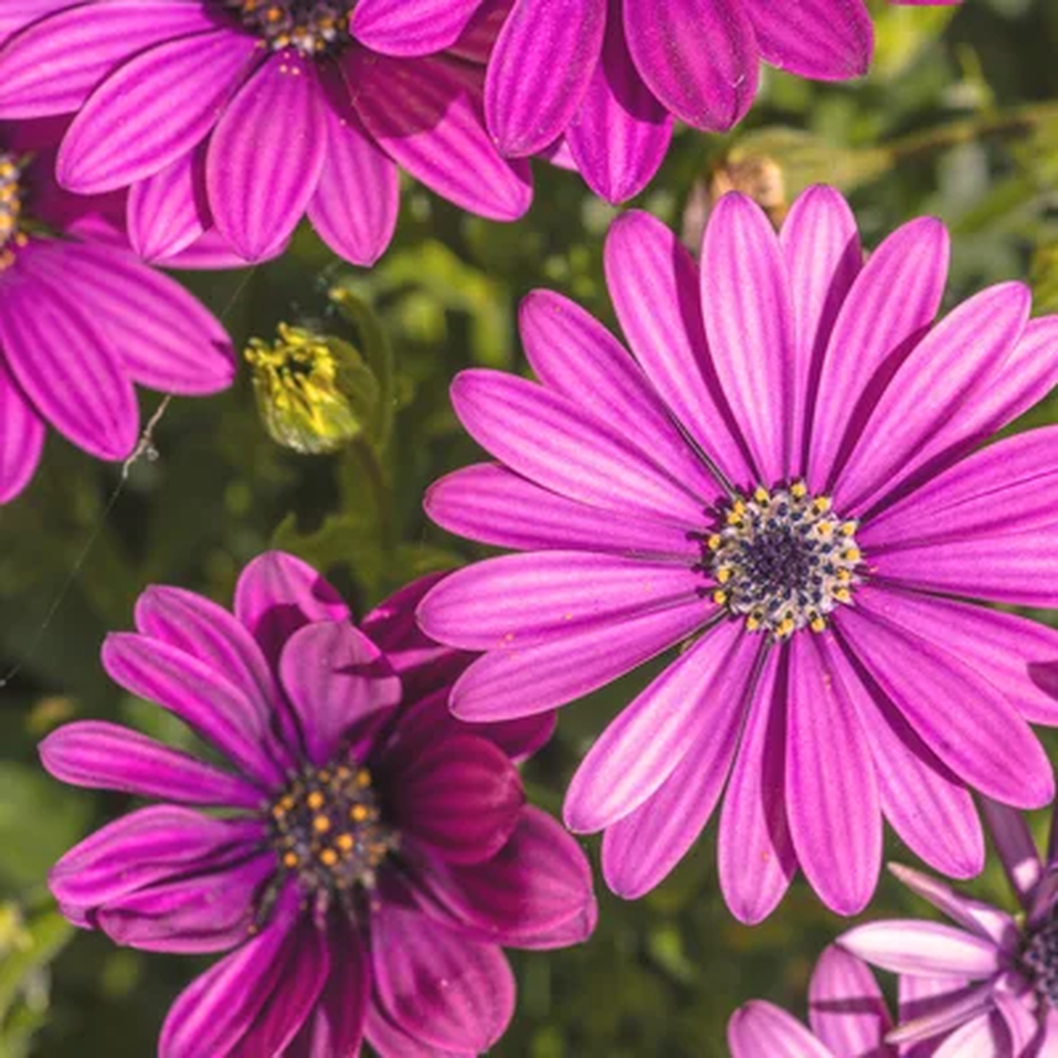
<question>distance from camera to the flower disc florets at <784, 559>?</question>
<answer>22.1 cm</answer>
<question>Using depth, how far is the large purple flower at <789, 548> from the purple petal at <1038, 567>?</question>
<answer>2.4 cm</answer>
<question>What's the z-distance of the large purple flower at <789, 548> from the camera?</question>
<answer>22.2 cm</answer>
<question>I'd like the distance from the camera to the purple petal at <1038, 567>.</question>
<answer>21.1 cm</answer>
<question>How far does the surface at <622, 35> sit from the flower disc florets at <784, 559>?</question>
<answer>4.8 cm</answer>
<question>If you measured straight from the surface at <752, 572> to the surface at <189, 641> with a ruler, what would you get?</question>
<answer>5.0 cm</answer>
